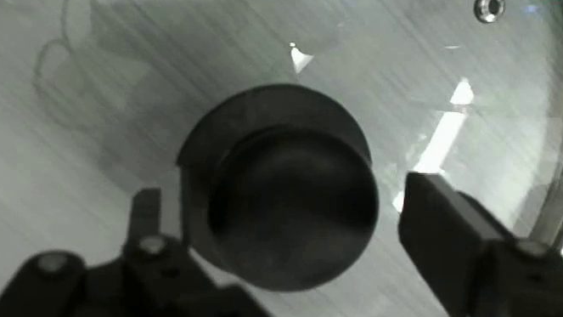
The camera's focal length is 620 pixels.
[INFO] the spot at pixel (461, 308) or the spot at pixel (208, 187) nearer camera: The spot at pixel (461, 308)
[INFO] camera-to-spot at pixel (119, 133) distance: 208 mm
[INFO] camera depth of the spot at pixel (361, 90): 227 mm
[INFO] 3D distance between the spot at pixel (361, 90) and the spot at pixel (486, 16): 50 mm
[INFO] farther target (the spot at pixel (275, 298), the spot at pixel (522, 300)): The spot at pixel (275, 298)
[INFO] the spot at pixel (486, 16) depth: 230 mm
